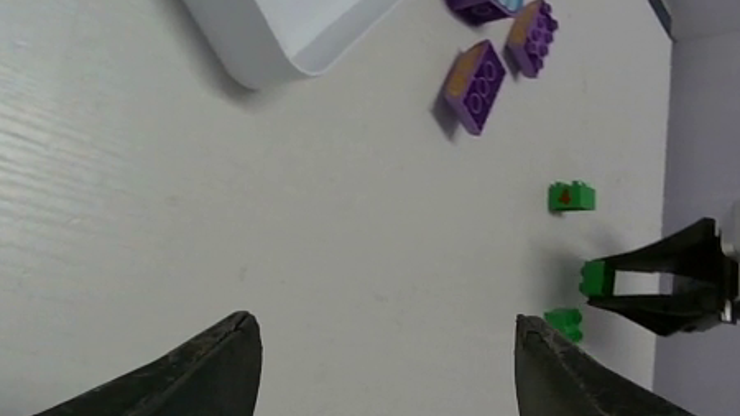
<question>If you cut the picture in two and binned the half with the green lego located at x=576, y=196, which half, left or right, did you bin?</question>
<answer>right</answer>
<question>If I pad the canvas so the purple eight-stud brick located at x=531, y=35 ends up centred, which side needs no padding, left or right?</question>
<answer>left</answer>
